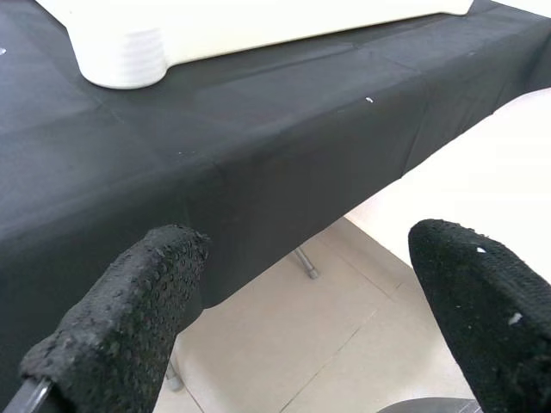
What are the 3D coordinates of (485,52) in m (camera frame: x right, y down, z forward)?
(0.248, -0.186, 0.419)

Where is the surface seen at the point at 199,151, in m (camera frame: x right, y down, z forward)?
(-0.046, -0.032, 0.203)

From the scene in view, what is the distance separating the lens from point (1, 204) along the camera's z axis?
0.516 feet

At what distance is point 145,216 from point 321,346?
0.81m

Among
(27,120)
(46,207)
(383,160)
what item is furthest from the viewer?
(383,160)

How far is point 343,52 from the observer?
13.59 inches

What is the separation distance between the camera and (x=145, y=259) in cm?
7.2

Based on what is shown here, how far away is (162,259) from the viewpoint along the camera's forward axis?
0.07 meters

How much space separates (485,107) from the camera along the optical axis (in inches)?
18.75

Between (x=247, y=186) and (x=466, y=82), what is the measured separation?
1.046 feet

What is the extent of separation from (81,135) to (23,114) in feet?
0.14

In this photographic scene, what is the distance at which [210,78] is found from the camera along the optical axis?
26.5 centimetres

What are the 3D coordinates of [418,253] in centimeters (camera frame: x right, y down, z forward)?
(3.8, 1.3, 9.5)

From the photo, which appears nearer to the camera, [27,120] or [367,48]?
[27,120]

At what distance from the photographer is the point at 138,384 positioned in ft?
0.21

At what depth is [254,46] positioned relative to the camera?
31.7 centimetres

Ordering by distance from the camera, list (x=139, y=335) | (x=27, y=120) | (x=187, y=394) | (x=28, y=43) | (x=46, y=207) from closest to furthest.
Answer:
(x=139, y=335), (x=46, y=207), (x=27, y=120), (x=28, y=43), (x=187, y=394)

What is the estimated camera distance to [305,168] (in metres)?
0.26

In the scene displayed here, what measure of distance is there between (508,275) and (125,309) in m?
0.07

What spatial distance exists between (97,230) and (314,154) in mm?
154

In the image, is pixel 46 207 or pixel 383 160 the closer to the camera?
pixel 46 207

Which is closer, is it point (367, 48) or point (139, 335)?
point (139, 335)

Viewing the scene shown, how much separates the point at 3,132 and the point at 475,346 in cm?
23.7
